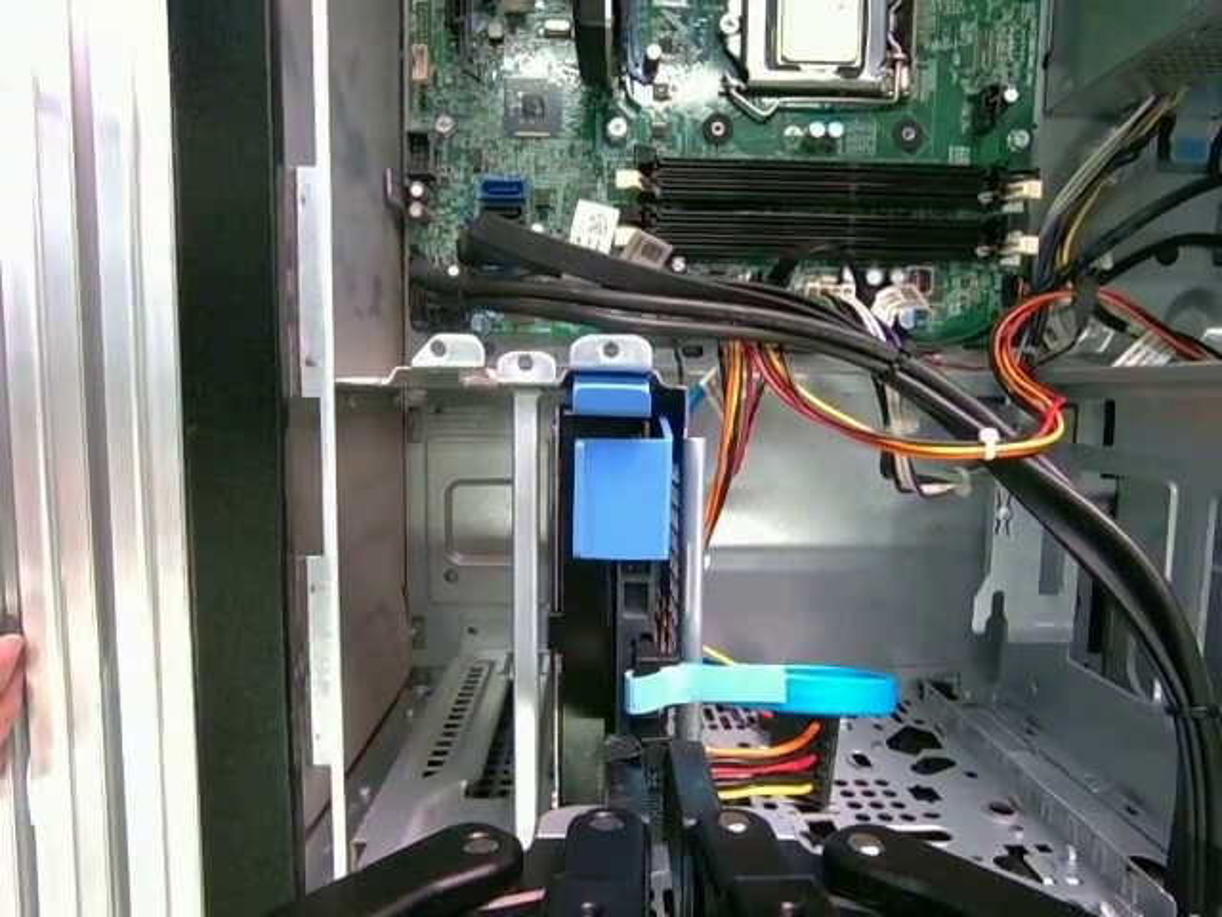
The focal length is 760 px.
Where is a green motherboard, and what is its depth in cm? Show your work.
Location: (499, 100)
Edges: (409, 131), (1033, 131)
Size in the image = 1033 - 409 = 624 px
Actual size ≈ 24.3 cm
Depth = focal length · actual size / size in the image = 760 · 24.3 / 624 = 29.6 cm
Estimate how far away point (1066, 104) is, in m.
0.292
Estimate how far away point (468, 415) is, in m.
0.311
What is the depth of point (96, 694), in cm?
32.1
